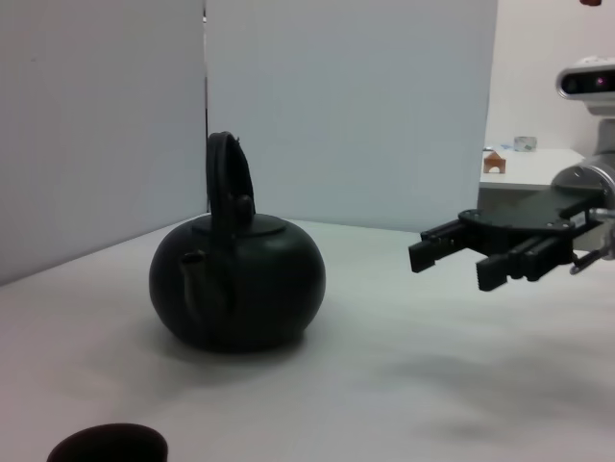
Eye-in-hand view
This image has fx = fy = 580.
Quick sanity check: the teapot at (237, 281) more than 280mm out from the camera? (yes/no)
yes
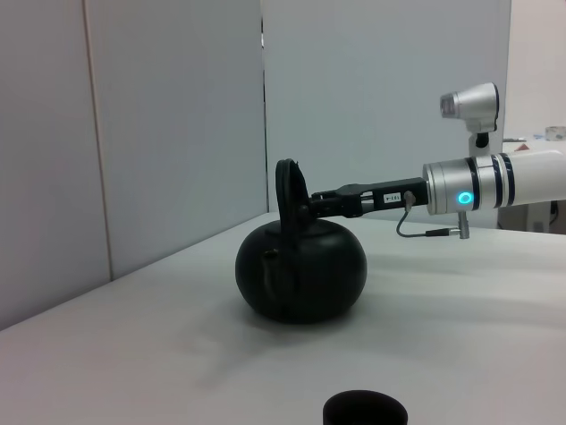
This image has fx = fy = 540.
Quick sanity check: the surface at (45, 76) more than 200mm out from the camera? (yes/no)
yes
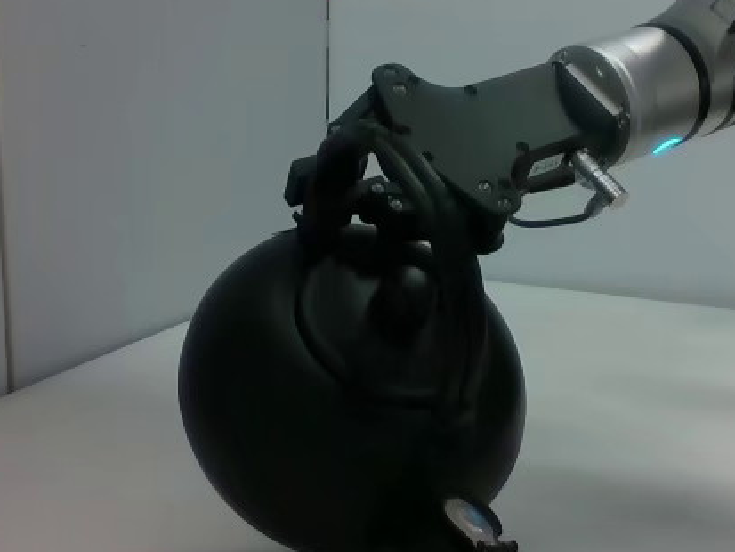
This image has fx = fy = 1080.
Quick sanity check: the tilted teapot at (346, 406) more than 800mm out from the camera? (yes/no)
no
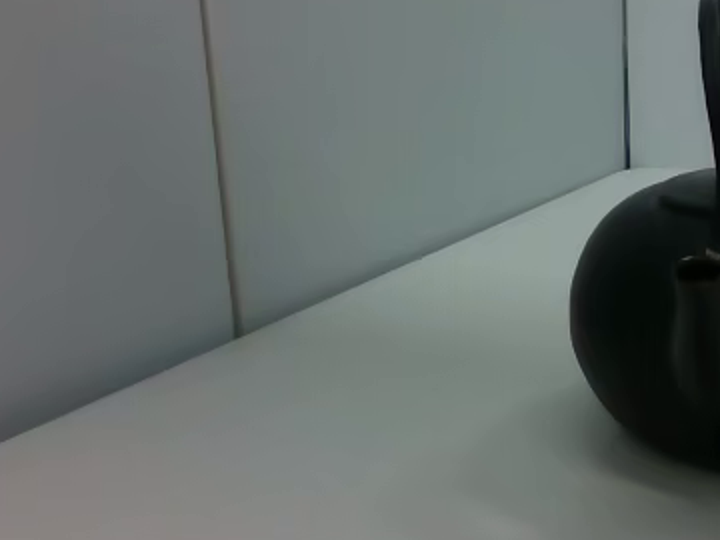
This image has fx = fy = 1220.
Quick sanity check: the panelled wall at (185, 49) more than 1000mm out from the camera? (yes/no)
no
